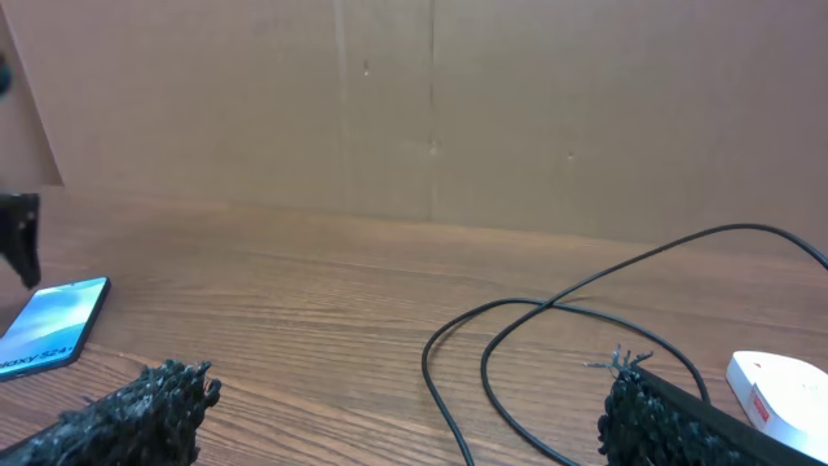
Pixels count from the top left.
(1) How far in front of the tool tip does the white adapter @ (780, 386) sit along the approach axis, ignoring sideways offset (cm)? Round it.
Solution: 16
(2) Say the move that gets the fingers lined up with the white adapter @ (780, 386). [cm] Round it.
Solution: right: 27; down: 16
